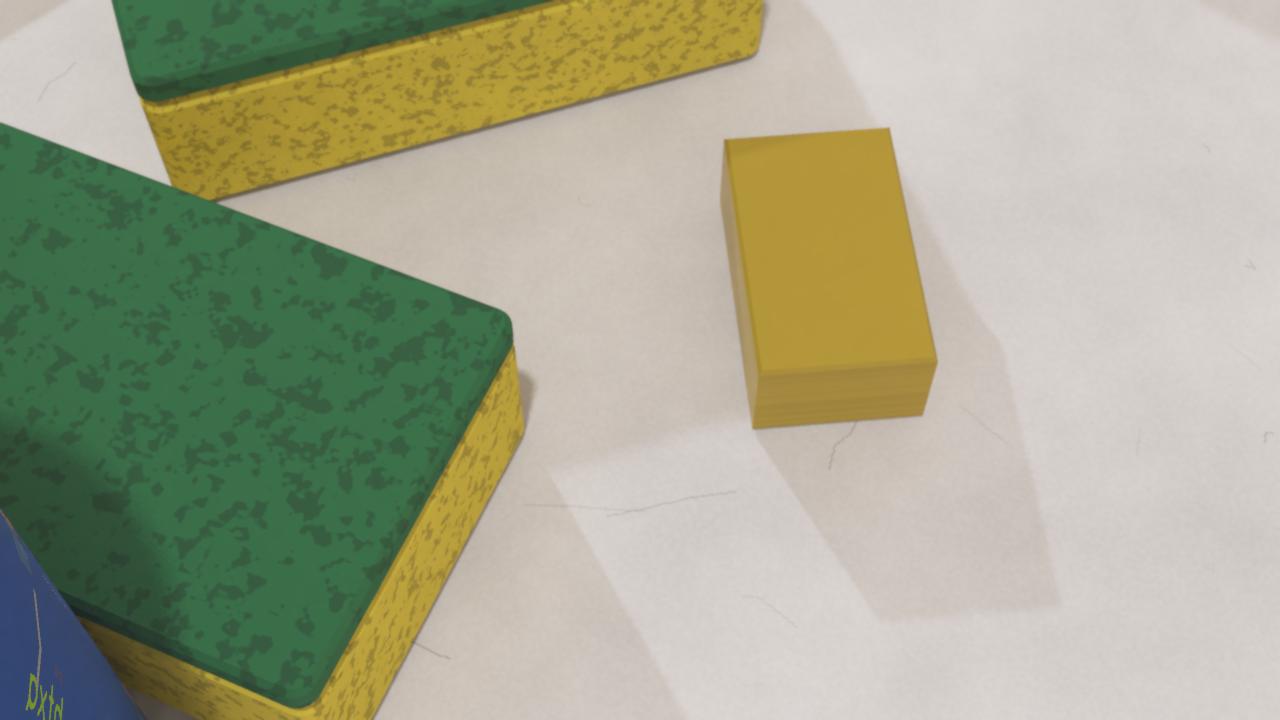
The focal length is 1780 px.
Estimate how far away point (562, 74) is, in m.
0.33
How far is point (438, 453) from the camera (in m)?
0.26
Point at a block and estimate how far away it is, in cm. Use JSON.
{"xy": [825, 279], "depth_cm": 29.5}
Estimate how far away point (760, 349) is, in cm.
28.8
